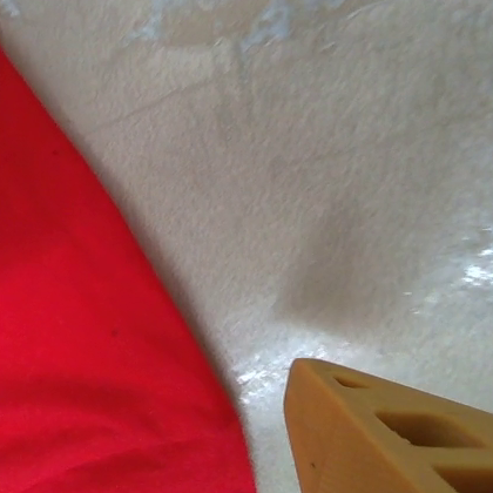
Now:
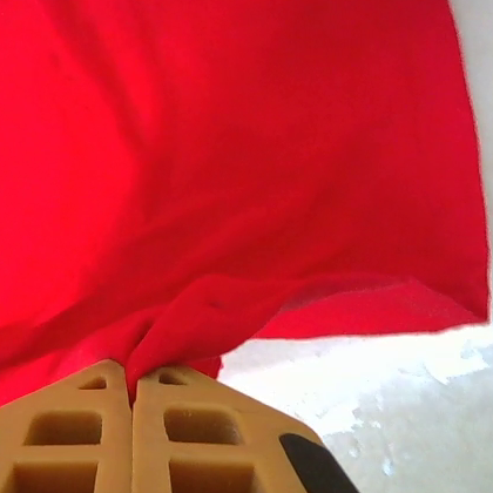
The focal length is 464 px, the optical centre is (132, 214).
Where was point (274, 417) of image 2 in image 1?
on the gripper
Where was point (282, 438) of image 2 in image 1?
on the gripper
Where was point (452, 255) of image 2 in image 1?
out of view
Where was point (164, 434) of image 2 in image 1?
on the gripper
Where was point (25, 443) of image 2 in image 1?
on the gripper
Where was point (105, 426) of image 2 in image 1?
on the gripper
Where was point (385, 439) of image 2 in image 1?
out of view
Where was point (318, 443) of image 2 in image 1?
on the gripper
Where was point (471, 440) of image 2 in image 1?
out of view
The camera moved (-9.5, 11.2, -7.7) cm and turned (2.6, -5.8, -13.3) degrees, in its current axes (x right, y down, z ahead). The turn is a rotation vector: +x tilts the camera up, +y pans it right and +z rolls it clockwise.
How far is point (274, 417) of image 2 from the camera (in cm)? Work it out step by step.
Match in image 1: it moves with the camera, so can't triangulate
Estimated depth ~ 6.8 cm
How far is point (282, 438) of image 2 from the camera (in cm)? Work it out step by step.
Match in image 1: it moves with the camera, so can't triangulate
Estimated depth ~ 6.2 cm
